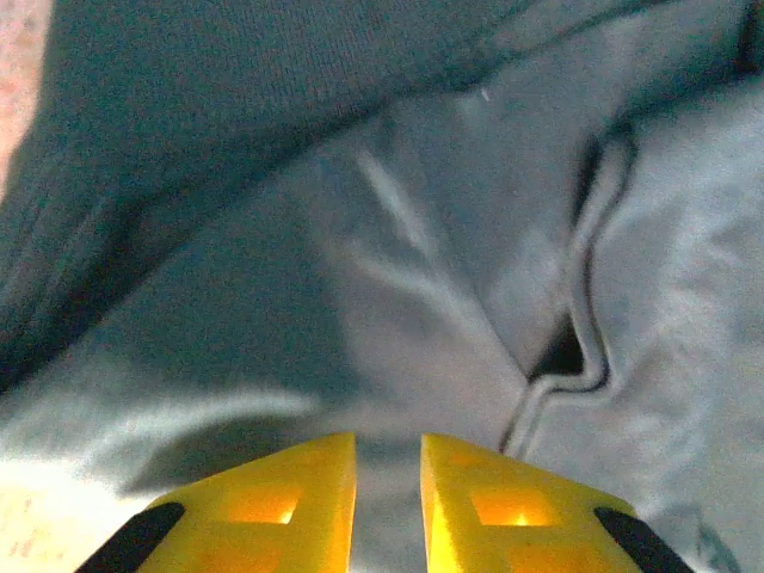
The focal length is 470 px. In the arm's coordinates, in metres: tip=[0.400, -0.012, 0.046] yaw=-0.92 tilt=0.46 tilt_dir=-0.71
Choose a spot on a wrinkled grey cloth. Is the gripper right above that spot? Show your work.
Wrinkled grey cloth: at (386, 291)
Spot straight below the gripper: (337, 380)
Error right in the picture: about 0.014 m
Error up in the picture: about 0.022 m
Picture right, in the arm's axes = (cos(yaw), sin(yaw)) = (cos(-0.92), sin(-0.92)) = (0.606, -0.796)
Picture up, in the arm's axes = (-sin(yaw), cos(yaw)) = (0.796, 0.606)
Move = error right * picture right + error up * picture up = 0.014 * (0.606, -0.796) + 0.022 * (0.796, 0.606) = (0.026, 0.002) m
Target = tip + move = (0.400, -0.012) + (0.026, 0.002) = (0.426, -0.010) m
Distance to move = sqrt(0.026^2 + 0.002^2) = 0.026 m
Lined up (within 0.02 m)? 0.026 >= 0.02, so no
